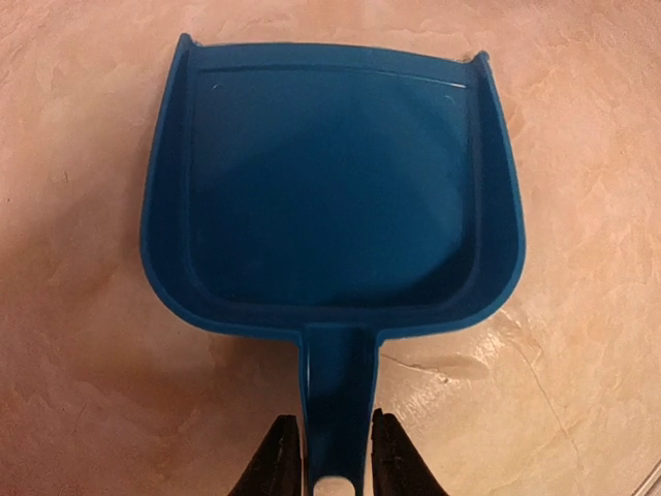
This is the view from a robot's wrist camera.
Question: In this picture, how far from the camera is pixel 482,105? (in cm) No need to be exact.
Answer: Approx. 13 cm.

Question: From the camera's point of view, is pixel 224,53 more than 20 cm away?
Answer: Nope.

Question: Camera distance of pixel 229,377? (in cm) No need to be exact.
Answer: Approx. 12 cm.

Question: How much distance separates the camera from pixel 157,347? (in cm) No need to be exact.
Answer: Approx. 12 cm.

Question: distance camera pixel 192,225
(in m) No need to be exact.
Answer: Approx. 0.12 m.

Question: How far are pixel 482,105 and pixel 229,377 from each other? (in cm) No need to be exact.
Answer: Approx. 14 cm.

